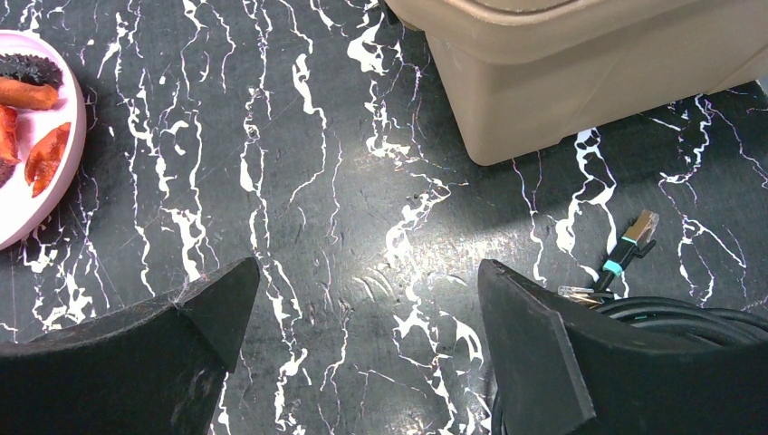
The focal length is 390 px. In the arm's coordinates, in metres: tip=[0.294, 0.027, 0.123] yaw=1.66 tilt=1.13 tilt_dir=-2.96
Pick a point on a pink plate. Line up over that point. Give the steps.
Pink plate: at (24, 210)
Where the gripper would land: (404, 289)
Offset right in the picture ≈ -0.304 m
Offset up in the picture ≈ 0.069 m
Picture right, in the arm's axes = (cos(yaw), sin(yaw)) = (cos(1.66), sin(1.66)) = (-0.089, 0.996)
Picture up, in the arm's axes = (-sin(yaw), cos(yaw)) = (-0.996, -0.089)
Move = offset right * picture right + offset up * picture up = -0.304 * (-0.089, 0.996) + 0.069 * (-0.996, -0.089) = (-0.042, -0.309) m
New position = tip + move = (0.294, 0.027) + (-0.042, -0.309) = (0.252, -0.282) m
Length of the move = sqrt((-0.042)^2 + (-0.309)^2) = 0.312 m
Already lined up (within 0.02 m)? 0.312 >= 0.02, so no
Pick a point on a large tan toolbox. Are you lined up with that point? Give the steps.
Large tan toolbox: at (555, 65)
Where the gripper would land: (404, 289)
Offset right in the picture ≈ 0.076 m
Offset up in the picture ≈ 0.074 m
Picture right, in the arm's axes = (cos(yaw), sin(yaw)) = (cos(1.66), sin(1.66)) = (-0.089, 0.996)
Picture up, in the arm's axes = (-sin(yaw), cos(yaw)) = (-0.996, -0.089)
Move = offset right * picture right + offset up * picture up = 0.076 * (-0.089, 0.996) + 0.074 * (-0.996, -0.089) = (-0.080, 0.069) m
New position = tip + move = (0.294, 0.027) + (-0.080, 0.069) = (0.214, 0.096) m
Length of the move = sqrt((-0.080)^2 + 0.069^2) = 0.106 m
Lined up (within 0.02 m)? 0.106 >= 0.02, so no
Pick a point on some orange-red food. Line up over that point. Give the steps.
Orange-red food: at (46, 153)
Where the gripper would land: (404, 289)
Offset right in the picture ≈ -0.276 m
Offset up in the picture ≈ 0.110 m
Picture right, in the arm's axes = (cos(yaw), sin(yaw)) = (cos(1.66), sin(1.66)) = (-0.089, 0.996)
Picture up, in the arm's axes = (-sin(yaw), cos(yaw)) = (-0.996, -0.089)
Move = offset right * picture right + offset up * picture up = -0.276 * (-0.089, 0.996) + 0.110 * (-0.996, -0.089) = (-0.085, -0.285) m
New position = tip + move = (0.294, 0.027) + (-0.085, -0.285) = (0.209, -0.258) m
Length of the move = sqrt((-0.085)^2 + (-0.285)^2) = 0.297 m
Already lined up (within 0.02 m)? 0.297 >= 0.02, so no
